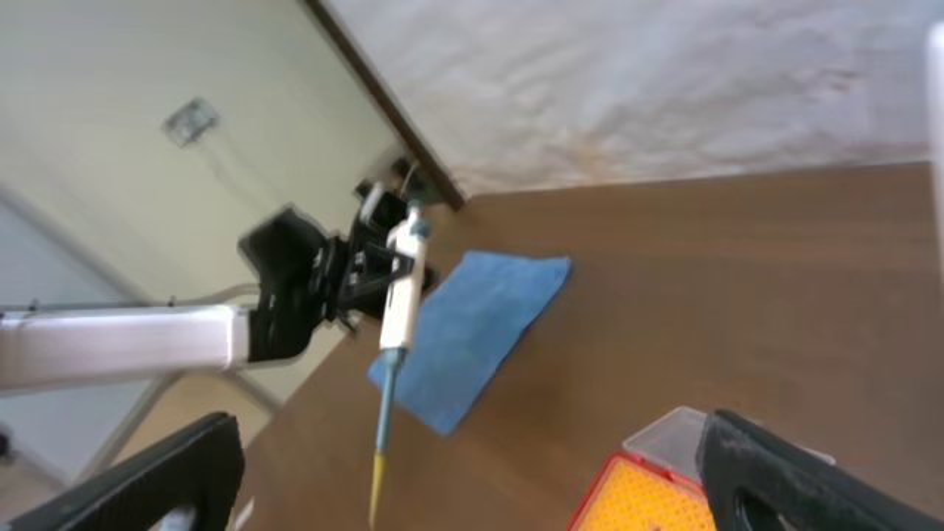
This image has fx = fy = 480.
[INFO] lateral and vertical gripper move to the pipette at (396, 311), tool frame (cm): left: 6.8 and down: 15.6
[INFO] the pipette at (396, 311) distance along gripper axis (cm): 27.4
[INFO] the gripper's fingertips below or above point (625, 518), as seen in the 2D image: above
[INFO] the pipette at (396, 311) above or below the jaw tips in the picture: above
